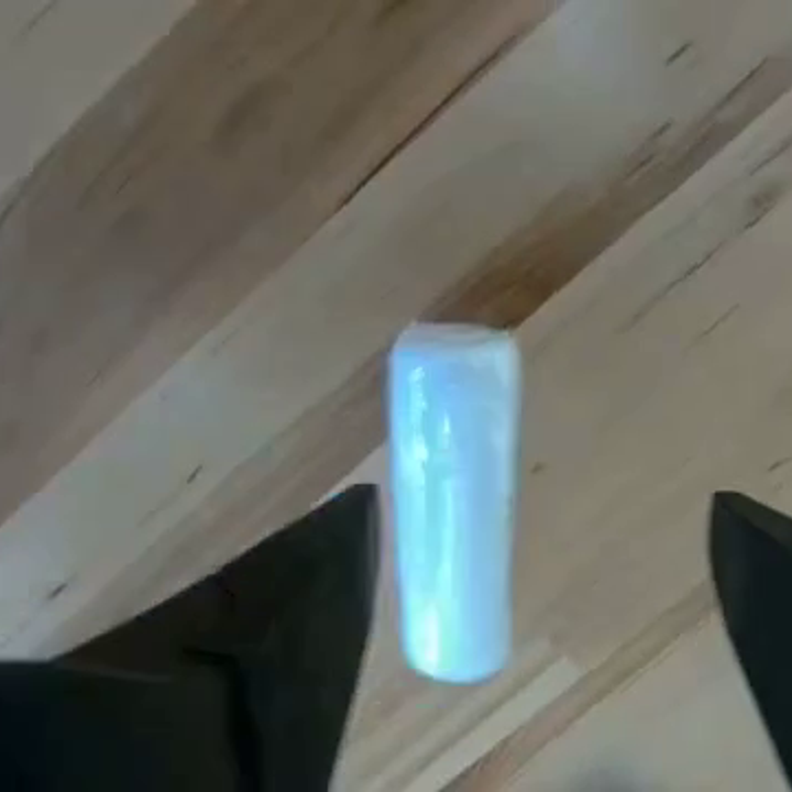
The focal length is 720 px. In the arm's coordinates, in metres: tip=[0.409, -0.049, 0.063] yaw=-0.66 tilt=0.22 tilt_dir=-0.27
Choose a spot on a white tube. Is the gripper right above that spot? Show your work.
White tube: at (449, 496)
Spot straight below the gripper: (507, 453)
Offset right in the picture: about -0.012 m
Offset up in the picture: about -0.008 m
Picture right, in the arm's axes = (cos(yaw), sin(yaw)) = (cos(-0.66), sin(-0.66)) = (0.790, -0.613)
Picture up, in the arm's axes = (-sin(yaw), cos(yaw)) = (0.613, 0.790)
Move = offset right * picture right + offset up * picture up = -0.012 * (0.790, -0.613) + (-0.008) * (0.613, 0.790) = (-0.014, 0.001) m
Goal = tip + move = (0.409, -0.049) + (-0.014, 0.001) = (0.395, -0.048) m
Distance to move = sqrt((-0.014)^2 + 0.001^2) = 0.014 m
Lined up (within 0.02 m)? 0.014 < 0.02, so yes
